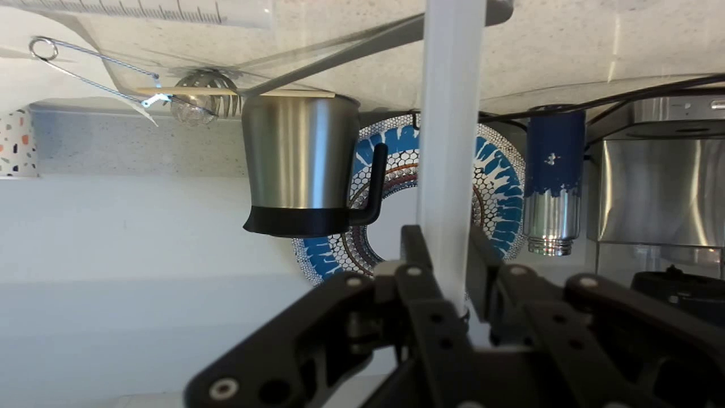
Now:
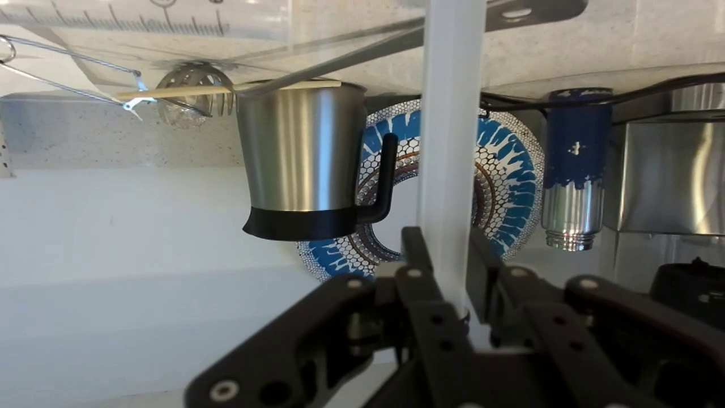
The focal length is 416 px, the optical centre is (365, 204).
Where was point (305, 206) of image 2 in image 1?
[300, 204]
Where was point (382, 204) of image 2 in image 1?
[372, 207]
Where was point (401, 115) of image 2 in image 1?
[393, 130]
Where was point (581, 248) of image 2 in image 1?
[560, 253]
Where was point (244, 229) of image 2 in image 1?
[245, 227]
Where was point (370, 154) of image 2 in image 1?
[364, 166]
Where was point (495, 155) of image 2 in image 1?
[482, 170]
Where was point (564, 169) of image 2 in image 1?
[541, 178]
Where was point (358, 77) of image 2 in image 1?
[351, 90]
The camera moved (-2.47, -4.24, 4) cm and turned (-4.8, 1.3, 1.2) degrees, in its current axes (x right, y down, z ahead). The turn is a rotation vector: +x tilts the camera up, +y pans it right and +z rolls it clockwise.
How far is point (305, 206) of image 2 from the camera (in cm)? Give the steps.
Match in image 1: (300, 204)
Lens distortion: small
With the camera's turn undone = (300, 204) rotated by (4.8, -1.3, -1.2) degrees = (290, 170)
Disparity in y = 170 - 206 = -36 px
Pixels from centre = 170 - 204 = -34 px
Depth = (focal length * move down - pixels from centre * move ahead) / disparity = (416 * (-4.24) - (-34) * 4) / (-36) = (-1763.84 - (-136)) / (-36) = -1627.84 / (-36) = 45.2 cm
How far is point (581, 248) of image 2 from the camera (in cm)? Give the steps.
Match in image 1: (560, 253)
Lens distortion: small
With the camera's turn undone = (560, 253) rotated by (4.8, -1.3, -1.2) degrees = (548, 214)
Disparity in y = 214 - 248 = -34 px
Pixels from centre = 214 - 204 = 10 px
Depth = (focal length * move down - pixels from centre * move ahead) / disparity = (416 * (-4.24) - 10 * 4) / (-34) = (-1763.84 - 40) / (-34) = -1803.84 / (-34) = 53.1 cm
